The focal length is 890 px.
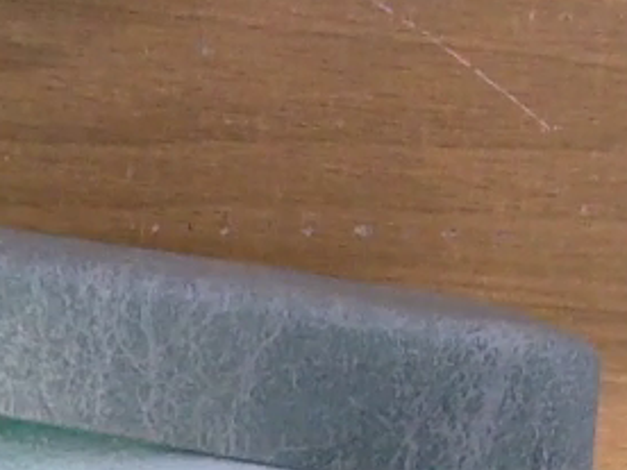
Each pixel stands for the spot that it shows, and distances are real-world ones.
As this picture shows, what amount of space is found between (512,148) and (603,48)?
0.080 feet

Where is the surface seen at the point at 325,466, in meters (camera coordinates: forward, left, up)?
(0.087, -0.001, -0.023)

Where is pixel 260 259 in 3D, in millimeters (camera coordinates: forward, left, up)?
(169, 10, -5)

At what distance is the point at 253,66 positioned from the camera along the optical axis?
0.562 ft

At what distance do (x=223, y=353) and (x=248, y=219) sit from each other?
3.35 inches

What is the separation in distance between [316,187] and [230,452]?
0.291ft

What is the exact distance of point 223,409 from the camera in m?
0.086

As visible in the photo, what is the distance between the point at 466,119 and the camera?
17.0cm

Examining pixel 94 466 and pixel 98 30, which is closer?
pixel 94 466

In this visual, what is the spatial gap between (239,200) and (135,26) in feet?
0.131

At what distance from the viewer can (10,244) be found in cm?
9.0

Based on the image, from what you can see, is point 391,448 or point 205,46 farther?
point 205,46

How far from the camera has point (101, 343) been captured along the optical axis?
8.6 centimetres

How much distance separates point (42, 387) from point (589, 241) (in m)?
0.113

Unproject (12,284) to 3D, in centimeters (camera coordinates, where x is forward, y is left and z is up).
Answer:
(8.6, 3.0, -0.5)

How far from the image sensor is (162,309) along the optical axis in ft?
0.282

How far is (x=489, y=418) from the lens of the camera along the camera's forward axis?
86 millimetres

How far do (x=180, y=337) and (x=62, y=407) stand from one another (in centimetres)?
1.4

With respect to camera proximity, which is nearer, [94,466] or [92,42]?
[94,466]

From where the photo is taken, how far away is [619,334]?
0.166m

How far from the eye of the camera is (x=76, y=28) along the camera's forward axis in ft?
0.567
